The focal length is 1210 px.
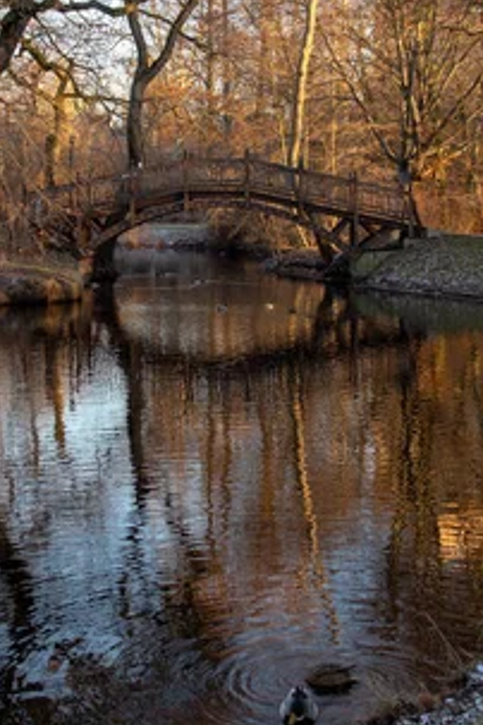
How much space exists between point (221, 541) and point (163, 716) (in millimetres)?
3432

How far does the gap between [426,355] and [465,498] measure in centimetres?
1029

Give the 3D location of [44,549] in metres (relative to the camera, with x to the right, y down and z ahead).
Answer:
(-1.71, 1.61, 10.64)

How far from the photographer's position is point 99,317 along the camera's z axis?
2855 cm

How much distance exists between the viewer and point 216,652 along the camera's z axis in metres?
8.34

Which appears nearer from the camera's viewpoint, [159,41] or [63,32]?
[63,32]

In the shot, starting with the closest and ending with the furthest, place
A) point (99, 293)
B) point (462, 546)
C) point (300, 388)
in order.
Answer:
point (462, 546)
point (300, 388)
point (99, 293)

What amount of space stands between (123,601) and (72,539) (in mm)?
1675

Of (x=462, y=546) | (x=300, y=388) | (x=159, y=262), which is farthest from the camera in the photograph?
(x=159, y=262)

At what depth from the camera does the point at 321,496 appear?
40.1 ft

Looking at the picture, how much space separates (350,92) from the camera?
41689mm

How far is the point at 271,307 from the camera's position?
101 feet

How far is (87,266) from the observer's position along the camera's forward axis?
34851 mm

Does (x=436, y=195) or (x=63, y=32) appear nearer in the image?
(x=63, y=32)

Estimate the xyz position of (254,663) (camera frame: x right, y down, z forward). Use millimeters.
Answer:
(82, 1953, 8133)

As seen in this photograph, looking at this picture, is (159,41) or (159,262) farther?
(159,262)

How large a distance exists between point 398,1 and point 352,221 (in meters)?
6.51

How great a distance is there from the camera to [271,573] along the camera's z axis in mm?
9904

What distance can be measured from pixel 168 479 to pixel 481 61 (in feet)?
95.7

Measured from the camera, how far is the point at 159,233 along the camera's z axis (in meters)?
56.6

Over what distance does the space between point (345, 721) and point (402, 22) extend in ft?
103

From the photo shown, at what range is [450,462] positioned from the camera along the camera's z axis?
13555 millimetres

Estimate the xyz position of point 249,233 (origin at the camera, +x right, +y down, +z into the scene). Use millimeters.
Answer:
(330, -5053, 47070)
